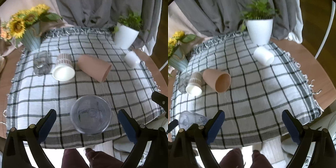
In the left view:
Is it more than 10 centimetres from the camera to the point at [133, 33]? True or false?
true
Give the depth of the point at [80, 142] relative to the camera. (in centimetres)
18.1 centimetres
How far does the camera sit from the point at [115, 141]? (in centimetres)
72.2 centimetres
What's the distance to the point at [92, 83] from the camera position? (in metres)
0.282 metres
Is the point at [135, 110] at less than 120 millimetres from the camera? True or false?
false
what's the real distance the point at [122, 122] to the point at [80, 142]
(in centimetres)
16.3 centimetres
